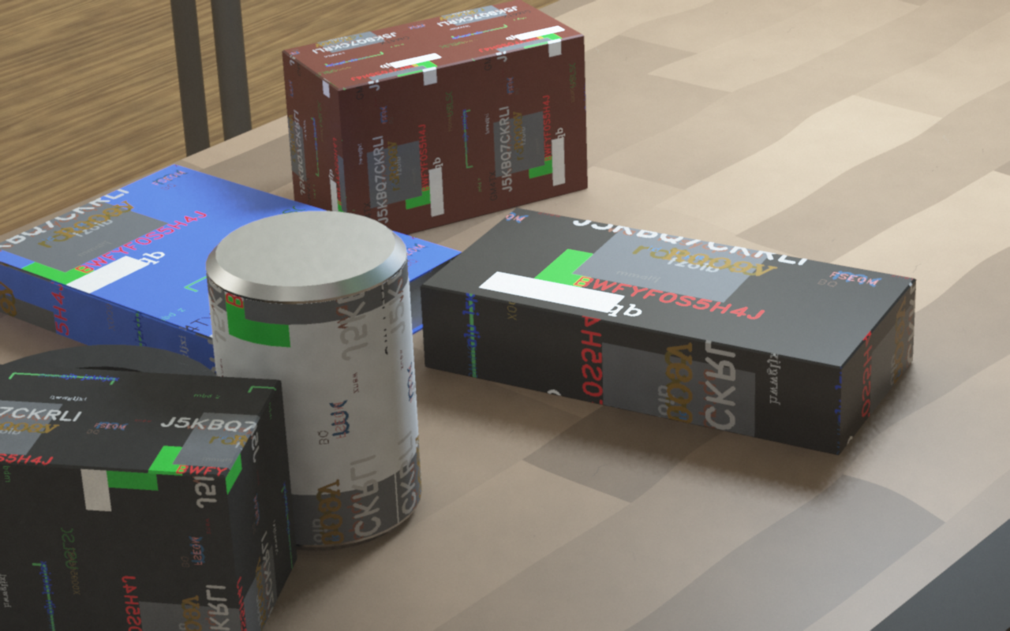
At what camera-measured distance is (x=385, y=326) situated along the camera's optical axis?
865 mm

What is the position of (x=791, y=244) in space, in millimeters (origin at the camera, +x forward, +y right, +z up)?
(1124, 135, 33)

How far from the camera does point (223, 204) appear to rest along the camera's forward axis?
1125 mm

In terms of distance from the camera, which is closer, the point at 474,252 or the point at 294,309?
the point at 294,309

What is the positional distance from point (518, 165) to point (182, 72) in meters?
1.542

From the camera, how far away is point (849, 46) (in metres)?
1.360

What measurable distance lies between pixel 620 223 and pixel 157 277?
232mm

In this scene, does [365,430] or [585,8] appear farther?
[585,8]

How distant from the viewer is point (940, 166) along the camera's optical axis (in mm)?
1200

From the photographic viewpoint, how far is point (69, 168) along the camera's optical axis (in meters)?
2.901

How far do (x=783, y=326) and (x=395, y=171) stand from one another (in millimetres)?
248

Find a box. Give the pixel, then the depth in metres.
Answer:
[672,327], 0.963 metres

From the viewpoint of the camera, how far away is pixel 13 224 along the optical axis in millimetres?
2756

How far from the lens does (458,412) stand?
0.989m

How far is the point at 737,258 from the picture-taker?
40.13 inches

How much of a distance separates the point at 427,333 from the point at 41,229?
0.684ft

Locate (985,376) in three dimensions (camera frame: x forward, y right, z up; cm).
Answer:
(100.0, 20.1, -2.6)

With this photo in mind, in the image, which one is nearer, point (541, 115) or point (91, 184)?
point (541, 115)
